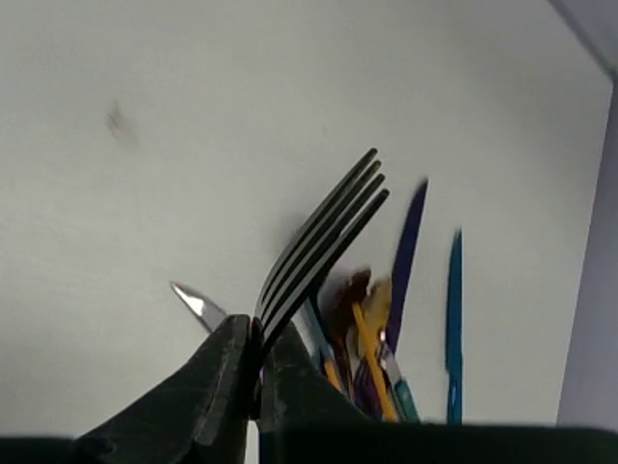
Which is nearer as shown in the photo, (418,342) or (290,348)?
(290,348)

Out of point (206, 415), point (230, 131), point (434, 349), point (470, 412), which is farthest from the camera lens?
point (470, 412)

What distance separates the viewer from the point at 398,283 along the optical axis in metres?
0.452

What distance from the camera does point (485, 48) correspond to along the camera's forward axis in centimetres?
52.6

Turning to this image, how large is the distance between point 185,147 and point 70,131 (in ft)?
0.200

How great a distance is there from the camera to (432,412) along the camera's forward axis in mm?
509

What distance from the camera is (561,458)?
34mm

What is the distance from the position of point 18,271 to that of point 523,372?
0.530 m

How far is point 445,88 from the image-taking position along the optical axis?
1.589ft

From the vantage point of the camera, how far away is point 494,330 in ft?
1.902

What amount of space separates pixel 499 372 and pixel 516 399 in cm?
6.0

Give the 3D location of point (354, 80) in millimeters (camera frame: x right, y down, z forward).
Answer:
(28, -96, 403)

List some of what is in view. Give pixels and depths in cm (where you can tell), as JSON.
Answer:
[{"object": "silver knife", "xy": [196, 303], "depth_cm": 32.0}, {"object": "dark fork", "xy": [324, 238]}, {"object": "purple knife", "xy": [408, 260], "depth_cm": 46.0}, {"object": "teal knife", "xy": [454, 322], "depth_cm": 51.6}, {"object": "white table", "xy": [13, 107], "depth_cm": 24.5}]

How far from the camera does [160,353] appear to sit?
1.001 ft

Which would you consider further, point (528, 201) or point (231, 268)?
point (528, 201)

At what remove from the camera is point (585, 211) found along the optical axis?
0.732m

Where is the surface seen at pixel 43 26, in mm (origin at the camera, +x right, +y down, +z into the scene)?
(-109, -84, 252)

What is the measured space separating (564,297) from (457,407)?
0.244 meters
